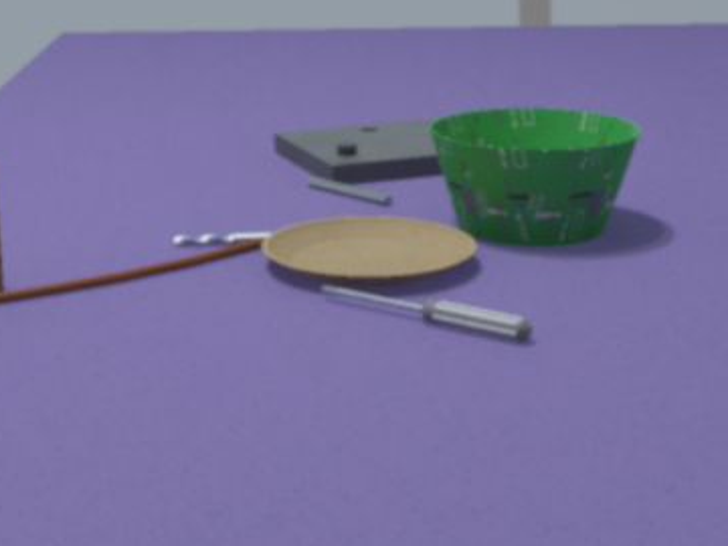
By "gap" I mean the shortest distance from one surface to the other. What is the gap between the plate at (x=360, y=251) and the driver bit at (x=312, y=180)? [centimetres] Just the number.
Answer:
7.6
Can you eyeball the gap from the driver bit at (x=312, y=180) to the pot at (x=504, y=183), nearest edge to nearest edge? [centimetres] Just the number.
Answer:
5.7
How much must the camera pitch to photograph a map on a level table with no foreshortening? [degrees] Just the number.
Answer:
73
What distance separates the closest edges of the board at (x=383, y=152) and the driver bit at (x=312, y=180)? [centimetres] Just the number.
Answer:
0.7
